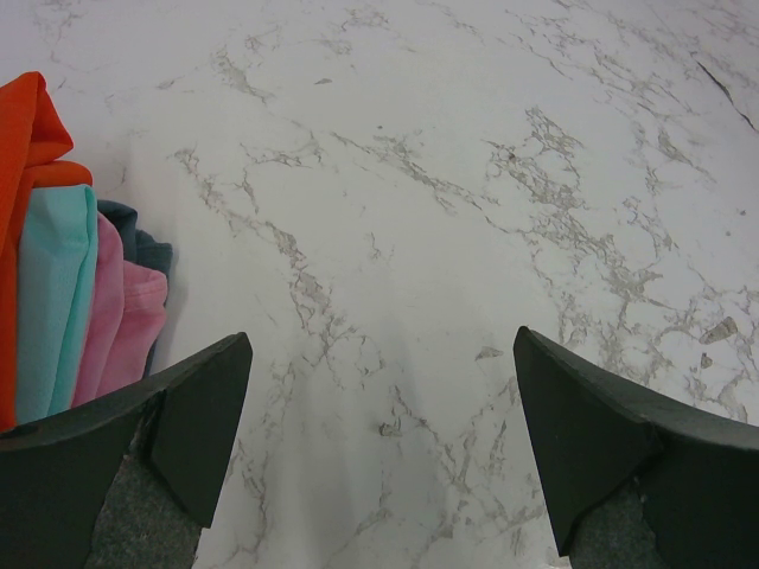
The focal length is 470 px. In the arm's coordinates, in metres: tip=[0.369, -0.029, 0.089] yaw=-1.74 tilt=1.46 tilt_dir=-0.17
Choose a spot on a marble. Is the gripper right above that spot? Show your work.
Marble: at (386, 184)
Going straight down, the gripper lands at: (381, 418)
Offset right in the image ≈ 0.002 m
Offset up in the image ≈ 0.143 m
Image right, in the arm's axes = (cos(yaw), sin(yaw)) = (cos(-1.74), sin(-1.74)) = (-0.168, -0.986)
Image up, in the arm's axes = (-sin(yaw), cos(yaw)) = (0.986, -0.168)
Move = offset right × image right + offset up × image up = 0.002 × (-0.168, -0.986) + 0.143 × (0.986, -0.168) = (0.141, -0.026) m
New position = tip + move = (0.369, -0.029) + (0.141, -0.026) = (0.510, -0.055) m
Length of the move = √(0.141² + (-0.026)²) = 0.143 m
Lined up (within 0.02 m)? 0.143 ≥ 0.02, so no
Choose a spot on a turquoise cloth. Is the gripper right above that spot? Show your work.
Turquoise cloth: at (59, 237)
Going straight down, the gripper lands at: (381, 418)
Offset right in the image ≈ -0.119 m
Offset up in the image ≈ 0.043 m
Image right, in the arm's axes = (cos(yaw), sin(yaw)) = (cos(-1.74), sin(-1.74)) = (-0.168, -0.986)
Image up, in the arm's axes = (-sin(yaw), cos(yaw)) = (0.986, -0.168)
Move = offset right × image right + offset up × image up = -0.119 × (-0.168, -0.986) + 0.043 × (0.986, -0.168) = (0.062, 0.110) m
New position = tip + move = (0.369, -0.029) + (0.062, 0.110) = (0.431, 0.081) m
Length of the move = √(0.062² + 0.110²) = 0.126 m
Lined up (within 0.02 m)? 0.126 ≥ 0.02, so no
